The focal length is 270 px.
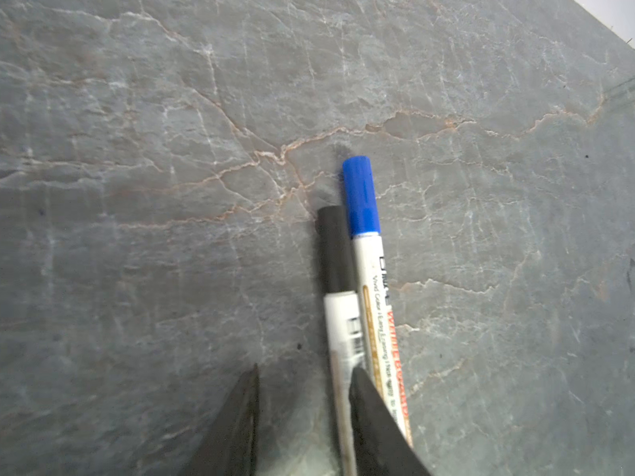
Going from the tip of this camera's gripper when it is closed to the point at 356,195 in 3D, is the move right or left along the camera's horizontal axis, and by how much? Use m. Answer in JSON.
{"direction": "right", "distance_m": 0.025}

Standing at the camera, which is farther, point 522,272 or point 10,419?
point 522,272

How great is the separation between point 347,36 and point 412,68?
0.158ft

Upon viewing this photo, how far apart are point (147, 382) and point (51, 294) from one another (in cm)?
3.9

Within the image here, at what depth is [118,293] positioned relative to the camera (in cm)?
8.5

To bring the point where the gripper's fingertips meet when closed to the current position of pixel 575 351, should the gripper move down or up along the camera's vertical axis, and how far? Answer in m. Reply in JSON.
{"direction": "down", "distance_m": 0.023}

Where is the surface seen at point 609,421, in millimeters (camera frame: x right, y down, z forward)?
(200, 119, 202)

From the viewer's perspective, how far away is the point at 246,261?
106 millimetres

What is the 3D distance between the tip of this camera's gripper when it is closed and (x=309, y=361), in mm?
18

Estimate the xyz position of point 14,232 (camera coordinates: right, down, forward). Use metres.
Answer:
(-0.094, -0.002, 0.076)

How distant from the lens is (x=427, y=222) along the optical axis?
0.155m

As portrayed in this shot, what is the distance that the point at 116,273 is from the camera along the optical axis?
8.6 centimetres

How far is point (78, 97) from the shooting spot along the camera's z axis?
3.49 inches

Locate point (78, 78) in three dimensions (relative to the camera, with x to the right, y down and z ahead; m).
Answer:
(-0.086, -0.054, 0.090)

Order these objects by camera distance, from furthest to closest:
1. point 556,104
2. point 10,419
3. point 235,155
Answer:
point 556,104, point 235,155, point 10,419

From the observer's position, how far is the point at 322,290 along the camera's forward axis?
12.0cm

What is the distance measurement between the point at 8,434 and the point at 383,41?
22.7cm

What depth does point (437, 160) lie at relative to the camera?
0.553 ft

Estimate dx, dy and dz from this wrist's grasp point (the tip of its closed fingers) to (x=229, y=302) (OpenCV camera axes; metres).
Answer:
(-0.026, -0.026, 0.007)

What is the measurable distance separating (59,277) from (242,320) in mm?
60

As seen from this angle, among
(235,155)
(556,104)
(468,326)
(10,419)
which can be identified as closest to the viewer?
(10,419)

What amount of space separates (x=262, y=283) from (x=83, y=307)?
5.9 centimetres

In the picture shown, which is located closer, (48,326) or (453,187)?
(48,326)

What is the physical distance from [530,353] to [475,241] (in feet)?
0.241

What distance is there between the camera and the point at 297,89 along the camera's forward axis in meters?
0.132

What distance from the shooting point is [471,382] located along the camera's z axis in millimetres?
150
